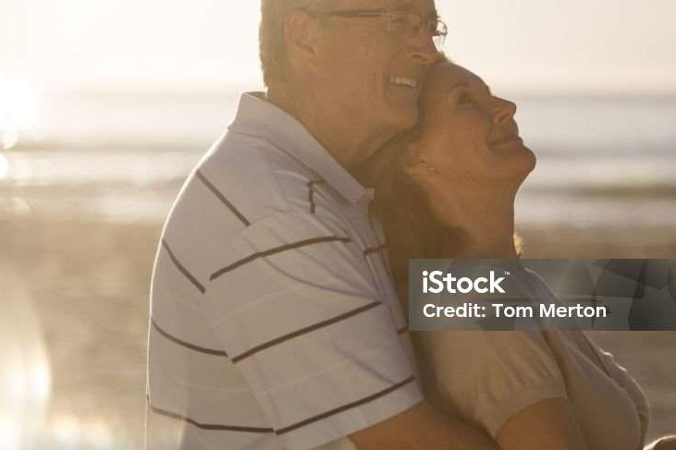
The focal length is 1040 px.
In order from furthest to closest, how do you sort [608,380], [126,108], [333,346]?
1. [126,108]
2. [608,380]
3. [333,346]

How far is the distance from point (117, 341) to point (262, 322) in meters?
6.99

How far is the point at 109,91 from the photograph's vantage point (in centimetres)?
7017

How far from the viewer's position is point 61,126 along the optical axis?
137 feet

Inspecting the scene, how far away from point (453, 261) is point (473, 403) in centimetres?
45

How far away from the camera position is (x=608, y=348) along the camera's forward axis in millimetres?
8904

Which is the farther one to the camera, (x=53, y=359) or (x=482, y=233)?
(x=53, y=359)

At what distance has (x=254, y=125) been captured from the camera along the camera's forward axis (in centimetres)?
238

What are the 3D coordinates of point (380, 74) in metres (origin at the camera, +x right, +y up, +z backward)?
(0.11, 0.38, -2.62)

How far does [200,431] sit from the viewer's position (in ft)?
7.28

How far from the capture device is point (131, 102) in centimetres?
5859

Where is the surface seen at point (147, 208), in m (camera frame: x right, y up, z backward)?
(-3.38, 0.29, -18.34)

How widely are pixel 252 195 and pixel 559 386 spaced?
2.60 feet

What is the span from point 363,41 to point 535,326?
2.68 ft

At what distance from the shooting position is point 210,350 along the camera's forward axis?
2171 mm

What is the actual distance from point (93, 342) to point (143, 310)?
1.23 m

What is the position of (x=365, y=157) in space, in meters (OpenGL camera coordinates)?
(0.07, 0.18, -2.75)

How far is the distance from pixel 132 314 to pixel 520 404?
26.0 ft

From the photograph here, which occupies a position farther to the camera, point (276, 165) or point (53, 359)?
point (53, 359)

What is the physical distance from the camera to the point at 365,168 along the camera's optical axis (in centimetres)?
276

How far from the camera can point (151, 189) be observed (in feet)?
68.5

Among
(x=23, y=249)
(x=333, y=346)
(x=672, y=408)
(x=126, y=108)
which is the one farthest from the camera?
(x=126, y=108)

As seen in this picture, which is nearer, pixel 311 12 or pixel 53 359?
pixel 311 12
